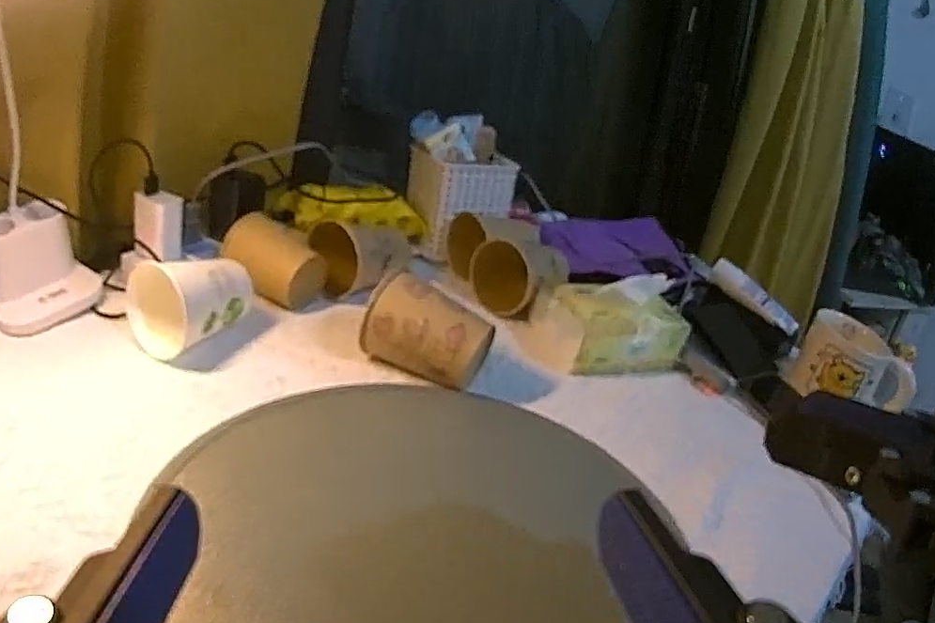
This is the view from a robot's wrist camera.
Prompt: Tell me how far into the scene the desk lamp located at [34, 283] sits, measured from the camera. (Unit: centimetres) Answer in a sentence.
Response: The depth of the desk lamp located at [34, 283] is 42.6 centimetres.

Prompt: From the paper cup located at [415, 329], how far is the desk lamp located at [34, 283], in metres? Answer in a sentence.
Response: Taking depth into account, the paper cup located at [415, 329] and the desk lamp located at [34, 283] are 0.330 metres apart.

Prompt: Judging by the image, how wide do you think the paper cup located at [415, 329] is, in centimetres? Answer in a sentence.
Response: The width of the paper cup located at [415, 329] is 6.3 centimetres.

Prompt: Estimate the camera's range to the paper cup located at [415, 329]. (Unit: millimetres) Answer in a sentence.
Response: In camera coordinates, the paper cup located at [415, 329] has a depth of 409 millimetres.

